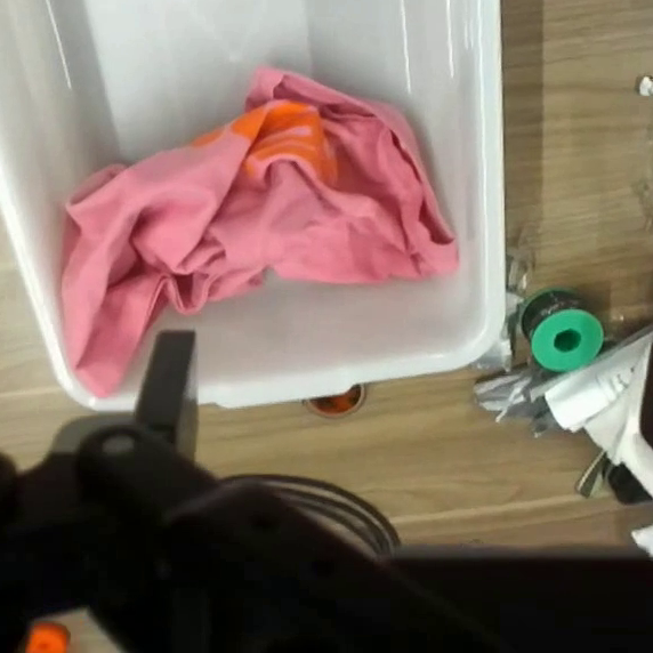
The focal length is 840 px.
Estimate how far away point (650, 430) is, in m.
0.159
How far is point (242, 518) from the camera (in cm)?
9.2
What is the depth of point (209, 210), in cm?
47.9
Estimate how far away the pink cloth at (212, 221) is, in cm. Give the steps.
Physical size ≈ 22.9 cm
Edge pixels: (63, 275), (417, 149)
Size in pixels = √((417 − 63)² + (275 − 149)²) = 376 px
Depth = focal length × physical size ÷ size in pixels = 840 × 22.9 ÷ 376 = 51.2 cm
